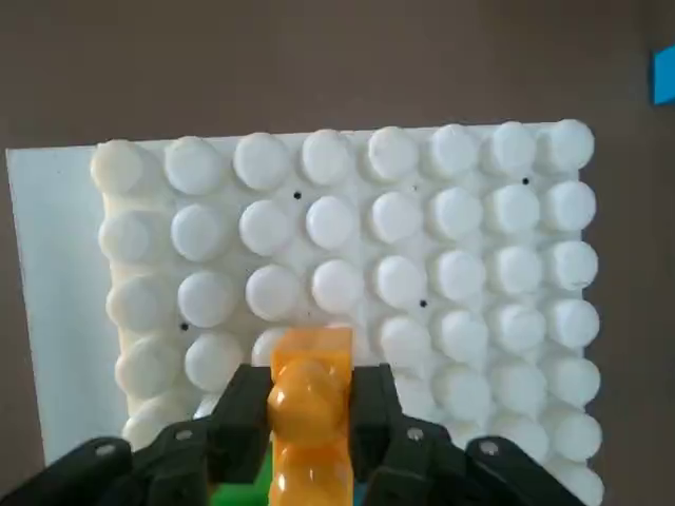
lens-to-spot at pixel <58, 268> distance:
20.5 cm
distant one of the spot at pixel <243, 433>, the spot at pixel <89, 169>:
The spot at pixel <89, 169>
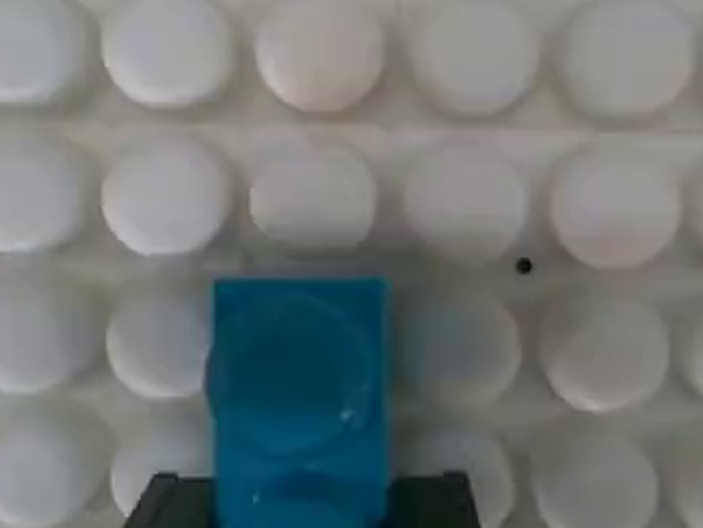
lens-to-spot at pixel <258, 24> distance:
17.3 cm
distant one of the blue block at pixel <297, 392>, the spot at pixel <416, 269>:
The spot at pixel <416, 269>
